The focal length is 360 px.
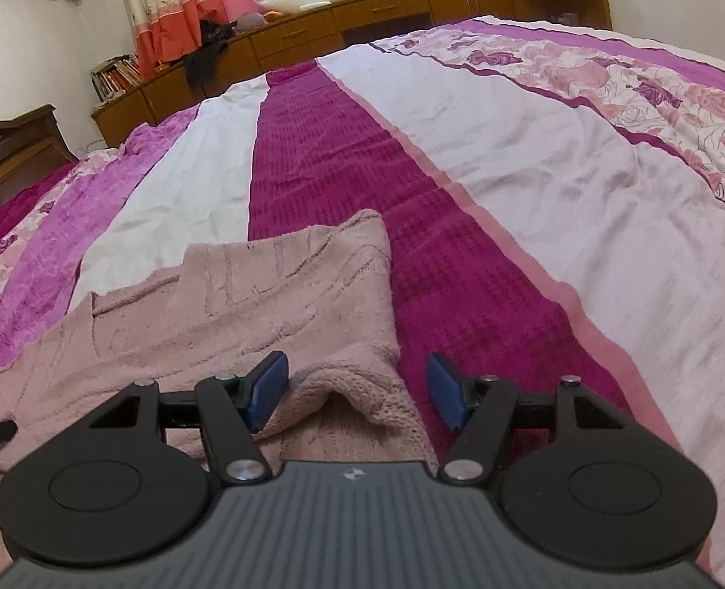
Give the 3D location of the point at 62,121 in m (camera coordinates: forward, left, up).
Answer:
(1.470, 1.806, 1.006)

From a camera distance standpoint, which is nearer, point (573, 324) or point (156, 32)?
point (573, 324)

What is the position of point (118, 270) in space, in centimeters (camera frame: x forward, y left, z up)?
(38.6, 30.3, 2.6)

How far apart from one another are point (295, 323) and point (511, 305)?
125 mm

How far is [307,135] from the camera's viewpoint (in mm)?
502

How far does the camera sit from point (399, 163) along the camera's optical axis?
13.77 inches

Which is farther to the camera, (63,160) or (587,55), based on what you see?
(63,160)

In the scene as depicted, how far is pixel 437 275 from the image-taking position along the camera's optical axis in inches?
8.61

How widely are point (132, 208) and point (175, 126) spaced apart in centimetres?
76.1

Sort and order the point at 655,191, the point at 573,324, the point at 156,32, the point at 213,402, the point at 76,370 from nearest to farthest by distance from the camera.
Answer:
1. the point at 213,402
2. the point at 573,324
3. the point at 655,191
4. the point at 76,370
5. the point at 156,32

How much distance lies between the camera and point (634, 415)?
109 millimetres

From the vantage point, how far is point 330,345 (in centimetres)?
18.5

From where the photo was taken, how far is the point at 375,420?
13.6cm

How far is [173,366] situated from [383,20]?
7.852 feet

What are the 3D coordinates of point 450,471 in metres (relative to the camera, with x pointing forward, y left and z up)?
(0.057, -0.015, -0.031)

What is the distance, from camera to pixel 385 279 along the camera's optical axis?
0.21 metres

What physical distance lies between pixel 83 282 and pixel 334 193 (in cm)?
36.5

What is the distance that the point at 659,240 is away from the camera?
0.18 meters

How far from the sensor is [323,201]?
34.8 cm

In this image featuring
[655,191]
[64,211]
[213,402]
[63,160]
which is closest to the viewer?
[213,402]

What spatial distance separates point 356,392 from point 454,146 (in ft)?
0.95

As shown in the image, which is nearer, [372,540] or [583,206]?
[372,540]

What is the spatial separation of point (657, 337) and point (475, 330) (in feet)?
0.30
